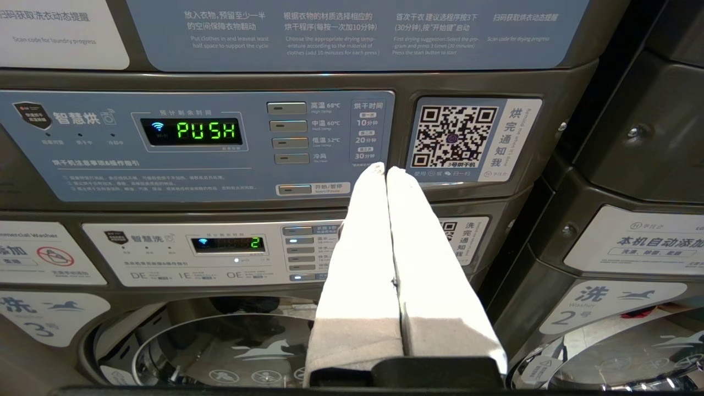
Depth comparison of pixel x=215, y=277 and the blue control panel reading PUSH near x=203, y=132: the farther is pixel x=215, y=277.
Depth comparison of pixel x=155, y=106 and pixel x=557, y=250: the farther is pixel x=557, y=250.
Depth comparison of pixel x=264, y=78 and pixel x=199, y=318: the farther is pixel x=199, y=318.
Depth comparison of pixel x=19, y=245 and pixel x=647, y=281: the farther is pixel x=647, y=281.
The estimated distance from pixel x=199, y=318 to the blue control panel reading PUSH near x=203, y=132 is 316 millimetres.
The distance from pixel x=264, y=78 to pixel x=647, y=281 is 523 millimetres.
